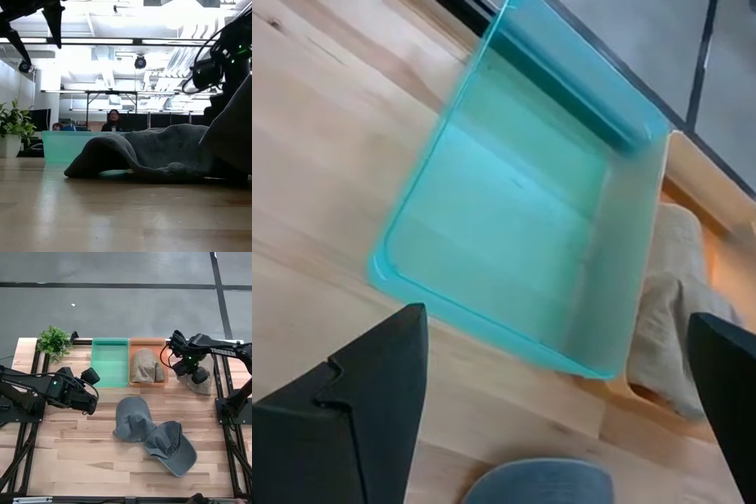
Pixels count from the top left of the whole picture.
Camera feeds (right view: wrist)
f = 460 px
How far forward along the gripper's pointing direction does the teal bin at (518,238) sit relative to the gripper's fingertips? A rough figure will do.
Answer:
I'd say 10 in.
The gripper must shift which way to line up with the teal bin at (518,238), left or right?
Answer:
Left for the teal bin at (518,238).
